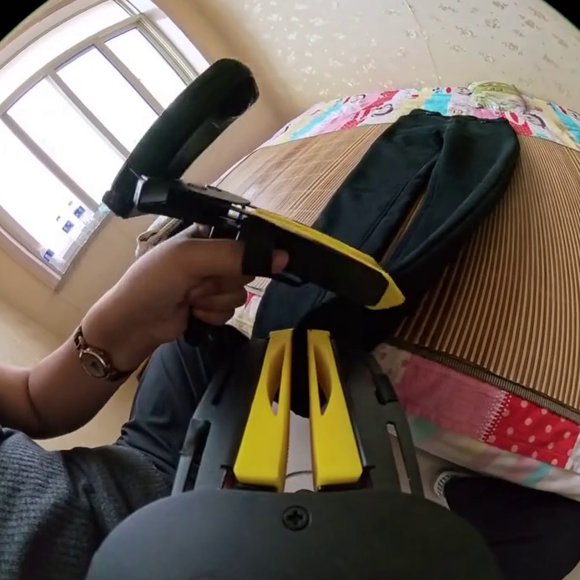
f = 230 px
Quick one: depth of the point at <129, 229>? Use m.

1.39

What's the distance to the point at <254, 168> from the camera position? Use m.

1.07

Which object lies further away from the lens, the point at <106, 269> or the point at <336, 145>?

point at <106, 269>

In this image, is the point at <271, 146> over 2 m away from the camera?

no

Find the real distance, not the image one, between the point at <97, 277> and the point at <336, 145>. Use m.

1.62

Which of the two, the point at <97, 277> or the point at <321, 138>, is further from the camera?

point at <97, 277>

